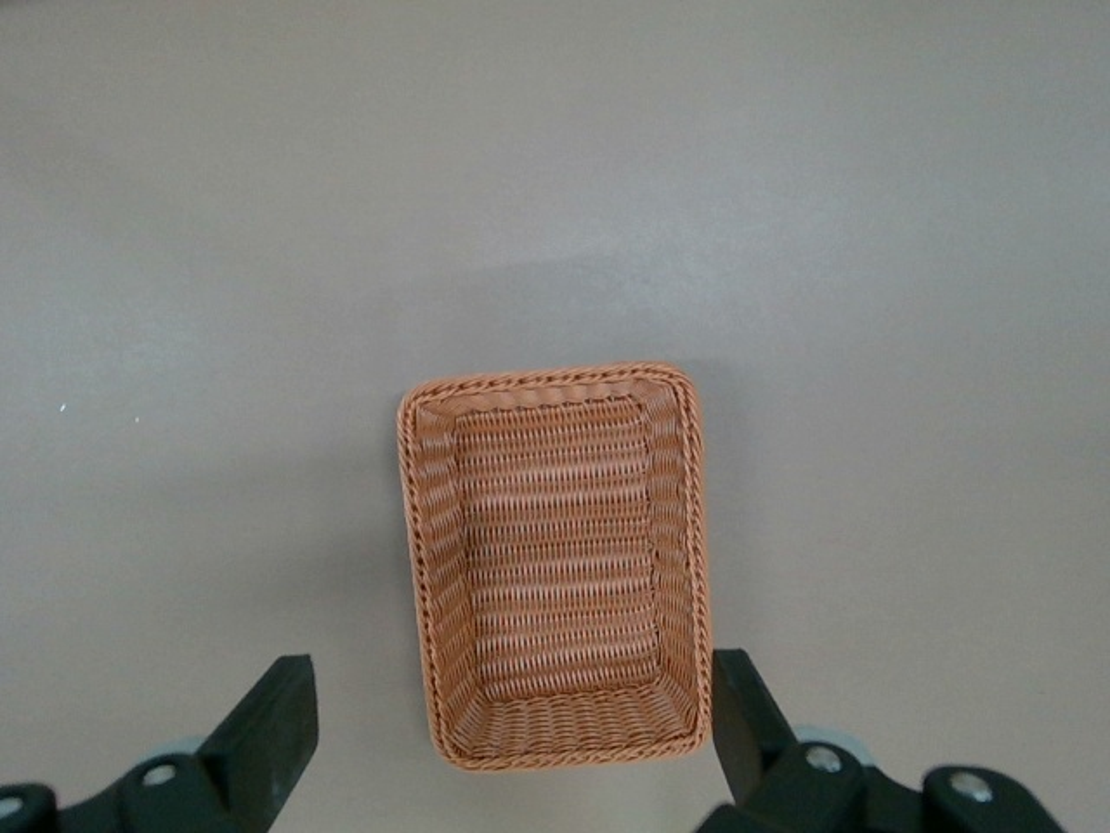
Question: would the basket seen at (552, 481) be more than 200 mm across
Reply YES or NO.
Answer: YES

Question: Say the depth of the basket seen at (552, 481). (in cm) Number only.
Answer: 60.3

